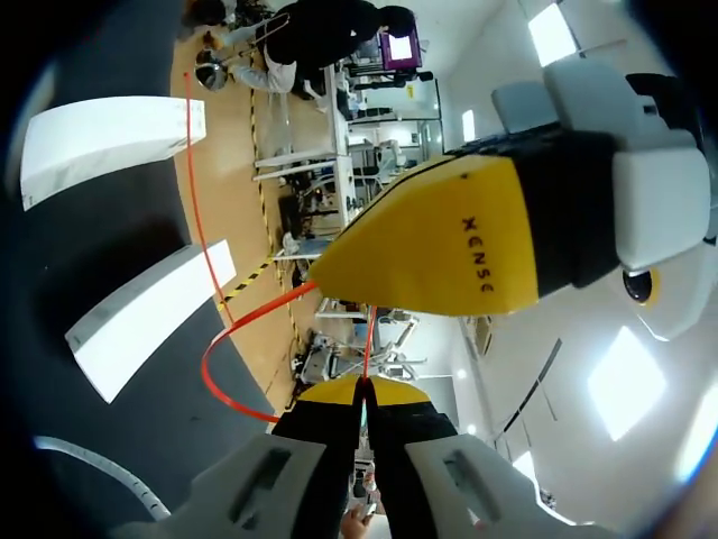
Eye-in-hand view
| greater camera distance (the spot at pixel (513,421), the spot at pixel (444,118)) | spot at pixel (444,118) |
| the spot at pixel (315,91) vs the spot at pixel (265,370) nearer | spot at pixel (265,370) |
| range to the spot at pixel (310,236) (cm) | 284 |
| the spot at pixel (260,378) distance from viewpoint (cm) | 169 |
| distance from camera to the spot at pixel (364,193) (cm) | 294 |
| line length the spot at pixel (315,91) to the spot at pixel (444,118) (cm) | 354 |
